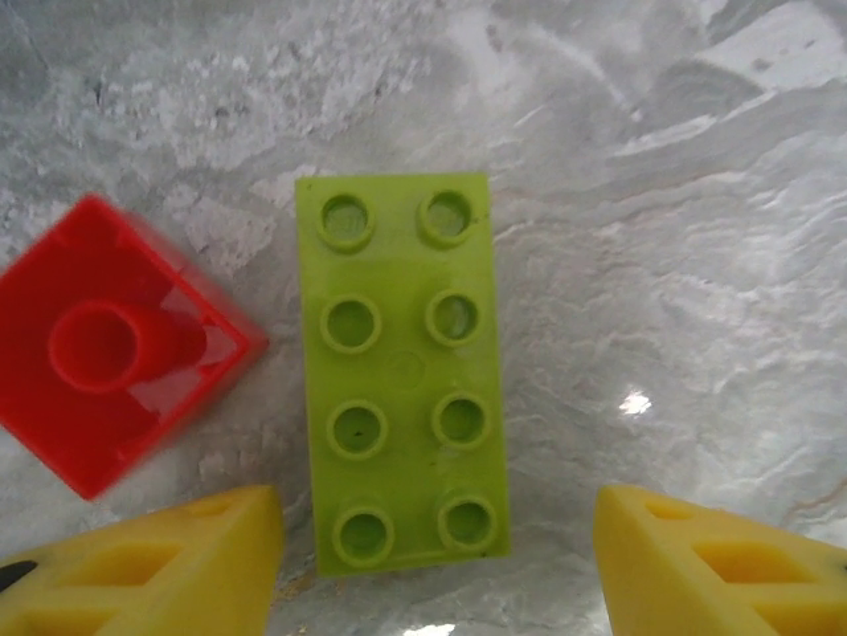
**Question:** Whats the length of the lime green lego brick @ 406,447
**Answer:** About 2.4 inches, I think.

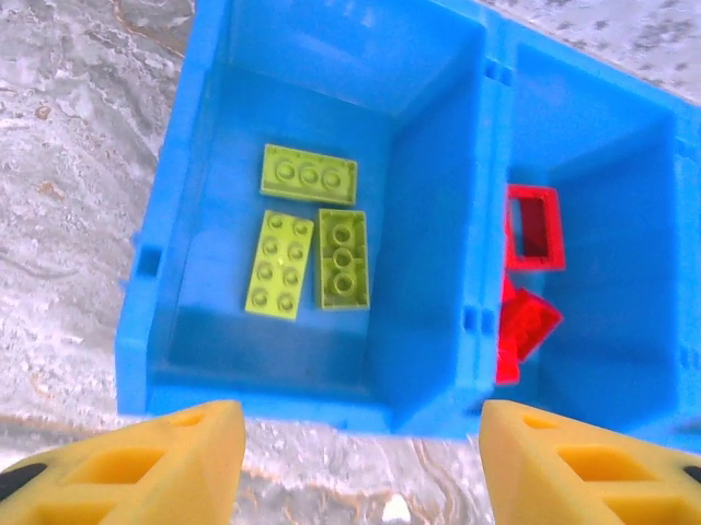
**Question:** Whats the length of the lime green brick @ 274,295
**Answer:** About 2.5 inches, I think.

